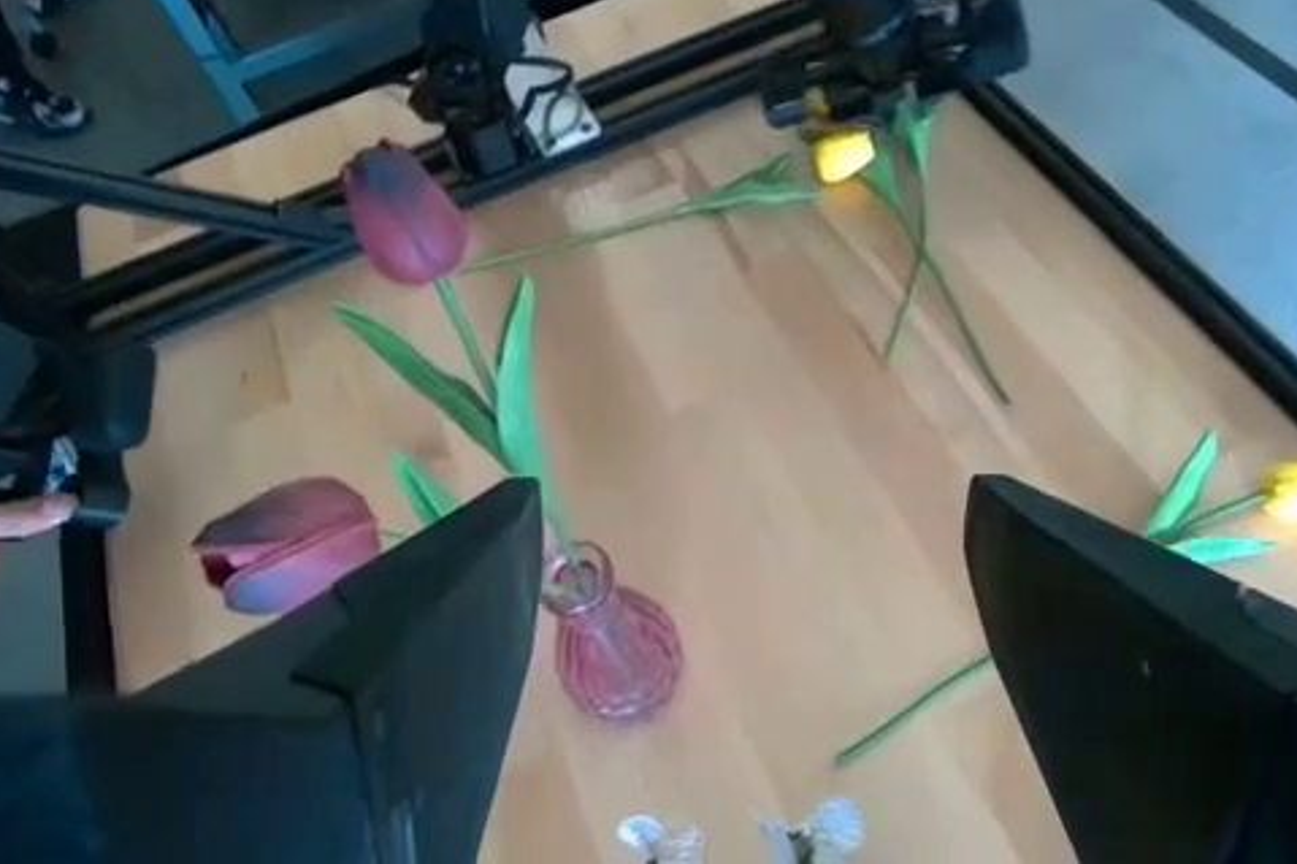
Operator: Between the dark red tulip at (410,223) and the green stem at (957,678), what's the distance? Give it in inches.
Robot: Approximately 15.0 inches
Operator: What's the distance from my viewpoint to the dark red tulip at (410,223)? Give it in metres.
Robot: Approximately 0.276 metres
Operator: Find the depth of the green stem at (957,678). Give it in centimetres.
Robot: Approximately 48.1 centimetres
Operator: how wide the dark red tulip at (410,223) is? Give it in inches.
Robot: Approximately 1.2 inches
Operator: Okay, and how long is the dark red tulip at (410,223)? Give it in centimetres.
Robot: Approximately 4.4 centimetres
